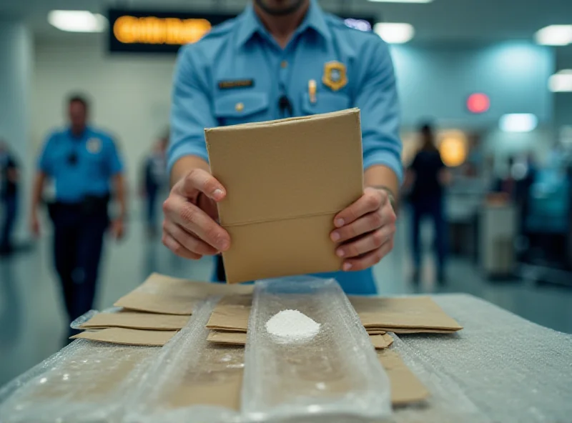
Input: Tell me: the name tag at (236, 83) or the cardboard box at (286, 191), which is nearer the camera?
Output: the cardboard box
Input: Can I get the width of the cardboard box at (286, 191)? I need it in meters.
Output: about 0.210 m
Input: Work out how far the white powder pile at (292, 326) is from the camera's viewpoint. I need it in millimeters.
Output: about 1017 mm
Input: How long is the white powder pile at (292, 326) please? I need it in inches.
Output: about 3.0 in
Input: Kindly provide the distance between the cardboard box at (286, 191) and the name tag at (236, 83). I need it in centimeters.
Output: about 40.5 cm
